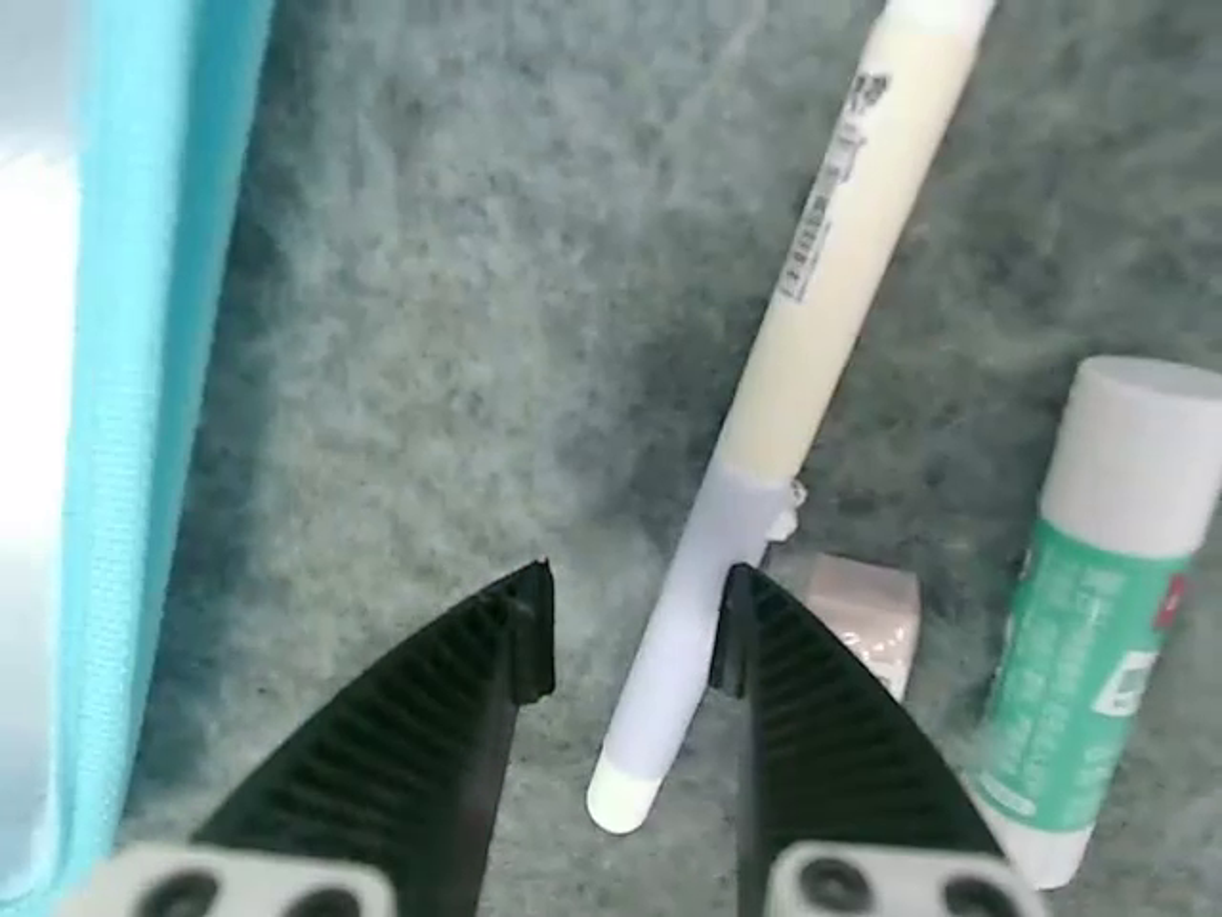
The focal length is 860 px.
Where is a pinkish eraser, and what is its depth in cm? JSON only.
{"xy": [850, 612], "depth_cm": 12.0}
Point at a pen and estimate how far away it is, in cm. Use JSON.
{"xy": [821, 287], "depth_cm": 10.6}
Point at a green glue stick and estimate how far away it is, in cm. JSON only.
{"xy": [1079, 612], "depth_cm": 11.6}
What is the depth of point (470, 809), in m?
0.093
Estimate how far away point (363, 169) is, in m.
0.112
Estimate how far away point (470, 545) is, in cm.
13.4
